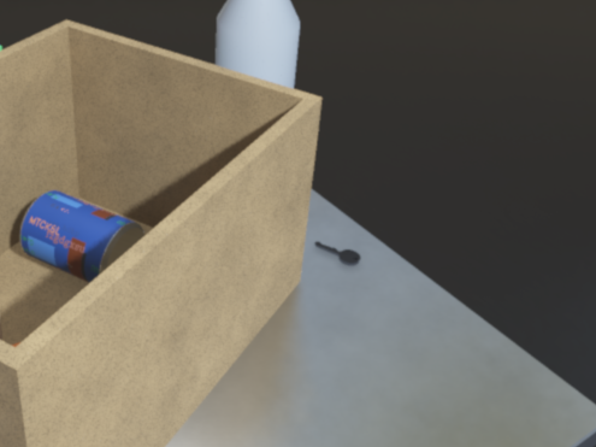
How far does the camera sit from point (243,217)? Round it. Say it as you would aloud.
twenty-seven inches
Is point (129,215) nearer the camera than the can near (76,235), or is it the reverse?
the can near (76,235)
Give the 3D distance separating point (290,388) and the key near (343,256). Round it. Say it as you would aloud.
eight inches
